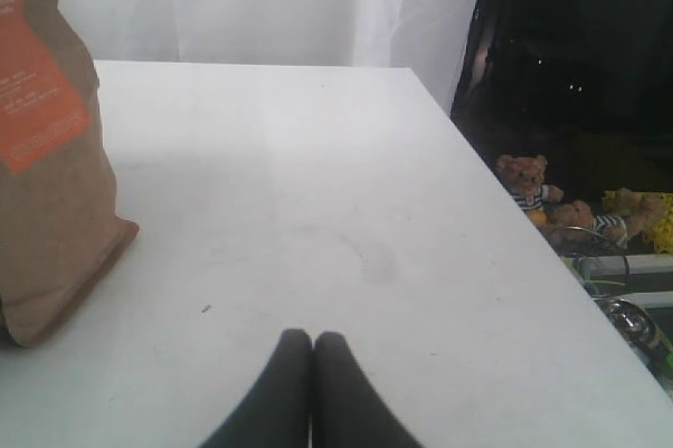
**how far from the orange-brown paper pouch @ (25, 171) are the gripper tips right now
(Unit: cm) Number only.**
23.2

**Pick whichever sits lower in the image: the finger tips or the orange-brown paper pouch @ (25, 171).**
the finger tips

